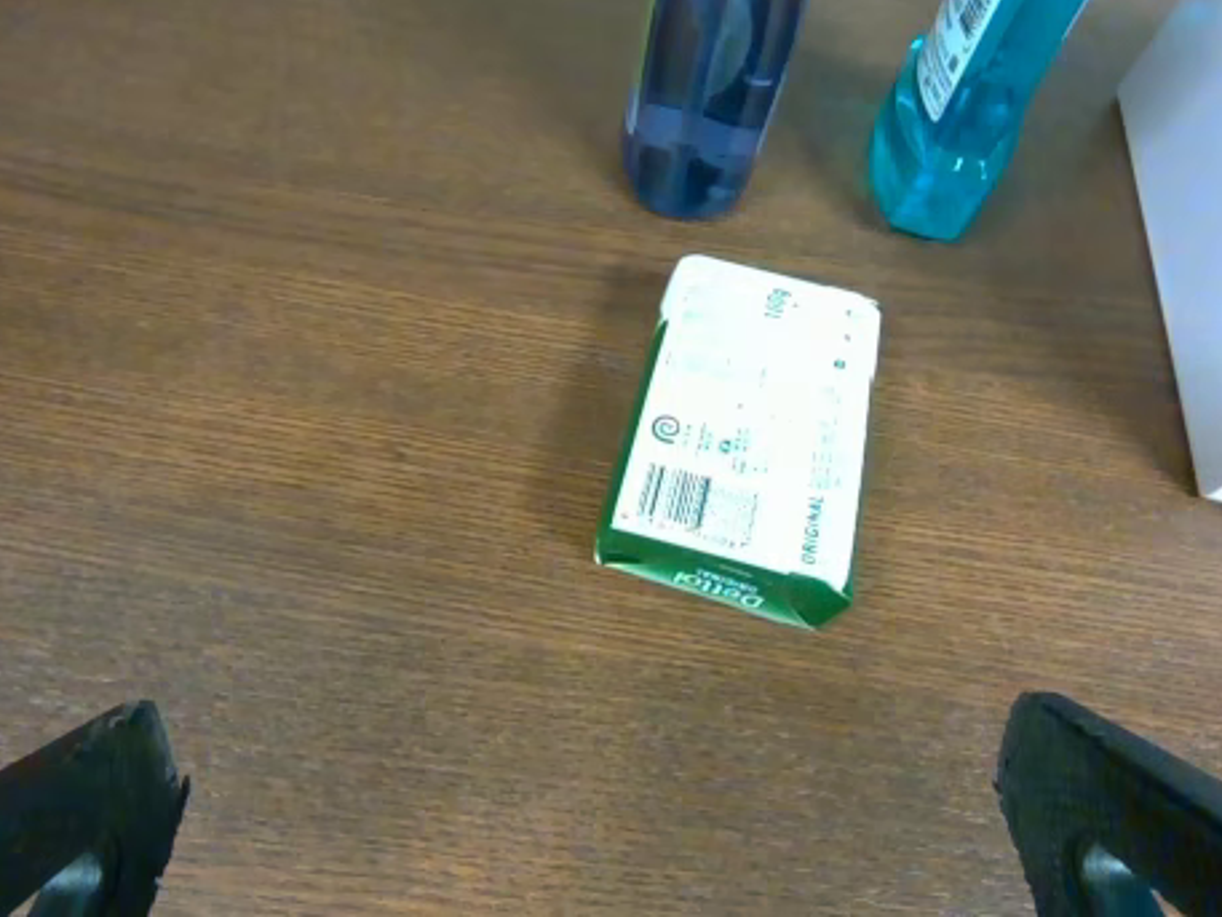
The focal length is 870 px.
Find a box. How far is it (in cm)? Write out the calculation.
Position in the image: (736, 490)
Edge pixels: (633, 409), (861, 469)
Apparent size = sqrt((861 - 633)^2 + (469 - 409)^2) = 236 px
Real size: about 5.4 cm
Distance = focal length * real size / apparent size = 870 * 5.4 / 236 = 19.9 cm
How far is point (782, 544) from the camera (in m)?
0.188
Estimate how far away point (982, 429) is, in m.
0.246
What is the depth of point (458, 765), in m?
0.184
